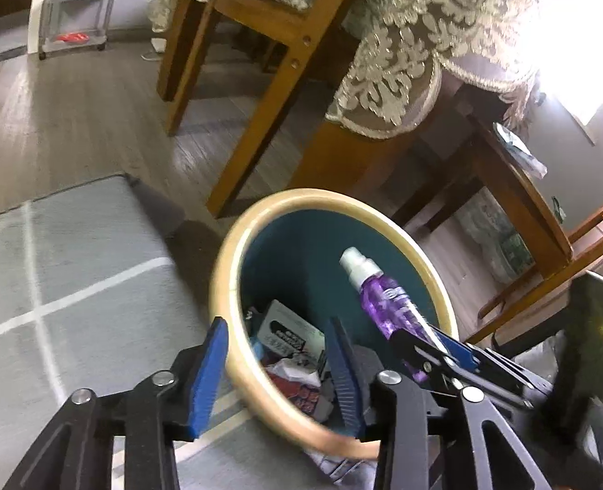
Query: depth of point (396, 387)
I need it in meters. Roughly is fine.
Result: I'd say 0.07 meters.
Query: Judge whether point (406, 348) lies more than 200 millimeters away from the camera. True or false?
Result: False
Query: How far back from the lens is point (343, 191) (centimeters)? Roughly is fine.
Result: 39 centimeters, roughly.
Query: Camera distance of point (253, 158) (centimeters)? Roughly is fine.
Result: That's 46 centimeters.
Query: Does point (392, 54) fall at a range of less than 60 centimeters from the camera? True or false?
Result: True
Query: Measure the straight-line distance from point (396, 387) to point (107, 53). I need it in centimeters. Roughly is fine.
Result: roughly 145 centimeters
